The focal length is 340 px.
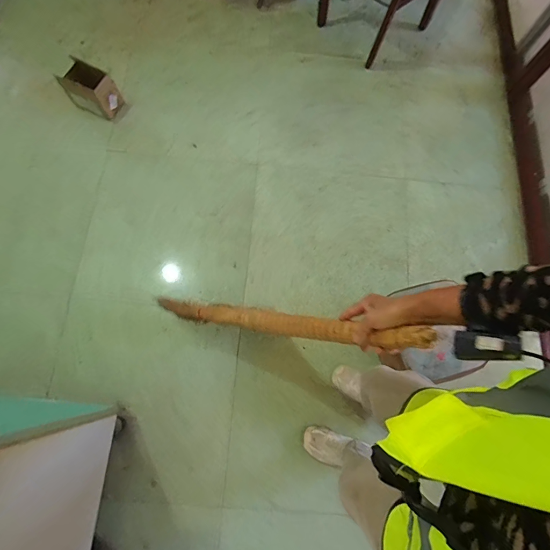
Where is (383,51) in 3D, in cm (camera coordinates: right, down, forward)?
(49.3, -101.2, 154.2)

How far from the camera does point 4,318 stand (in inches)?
46.45

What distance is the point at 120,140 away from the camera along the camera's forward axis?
137.8 centimetres

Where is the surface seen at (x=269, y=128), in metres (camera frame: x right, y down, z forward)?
(-0.022, -0.628, 1.453)

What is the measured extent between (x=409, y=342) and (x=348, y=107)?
52.29 inches

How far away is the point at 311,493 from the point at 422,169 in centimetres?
125.8

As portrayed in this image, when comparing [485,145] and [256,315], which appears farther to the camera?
[485,145]

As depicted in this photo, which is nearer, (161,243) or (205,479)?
(205,479)

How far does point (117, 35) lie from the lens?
62.75 inches

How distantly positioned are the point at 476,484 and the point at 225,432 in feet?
3.27

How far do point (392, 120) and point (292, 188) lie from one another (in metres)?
0.58

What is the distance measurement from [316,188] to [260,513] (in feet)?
3.70

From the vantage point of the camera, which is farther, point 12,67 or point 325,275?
point 12,67

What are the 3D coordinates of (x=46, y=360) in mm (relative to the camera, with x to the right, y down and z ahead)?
(-760, 283, 1132)

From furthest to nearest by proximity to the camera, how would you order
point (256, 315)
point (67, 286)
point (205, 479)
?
point (67, 286) → point (205, 479) → point (256, 315)

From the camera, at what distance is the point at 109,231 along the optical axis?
128.1cm

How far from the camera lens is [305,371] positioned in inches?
45.76

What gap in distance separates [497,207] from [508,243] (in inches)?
6.10

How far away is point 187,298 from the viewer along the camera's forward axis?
3.910 ft

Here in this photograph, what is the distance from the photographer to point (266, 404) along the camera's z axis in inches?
44.69

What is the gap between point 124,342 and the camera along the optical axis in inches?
45.30

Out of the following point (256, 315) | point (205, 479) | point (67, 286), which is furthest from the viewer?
point (67, 286)

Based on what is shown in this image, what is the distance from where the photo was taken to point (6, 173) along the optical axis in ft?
4.50
